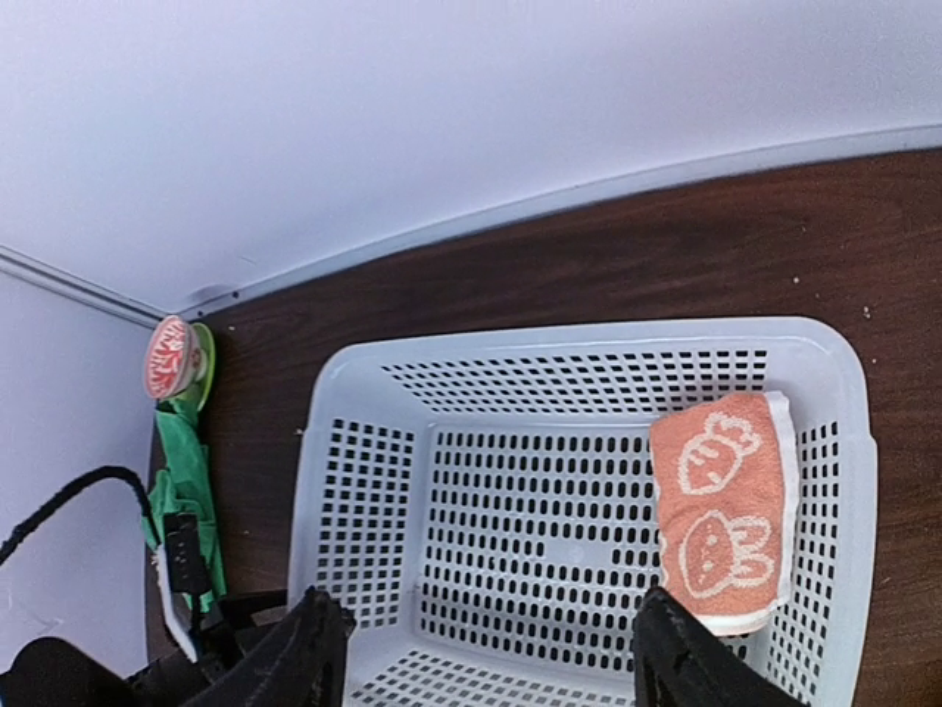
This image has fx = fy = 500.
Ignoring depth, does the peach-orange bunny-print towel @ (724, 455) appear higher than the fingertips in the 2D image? Yes.
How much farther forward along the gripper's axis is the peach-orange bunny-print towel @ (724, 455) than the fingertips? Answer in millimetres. Looking down the gripper's axis, the fingertips are behind the peach-orange bunny-print towel by 139 mm.
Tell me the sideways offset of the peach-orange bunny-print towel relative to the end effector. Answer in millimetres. The left/right displacement of the peach-orange bunny-print towel relative to the tool tip is 132 mm to the right.
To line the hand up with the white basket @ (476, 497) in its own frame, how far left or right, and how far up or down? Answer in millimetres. To center the white basket @ (476, 497) on the tool axis, the gripper moves 4 mm to the left and 171 mm down.
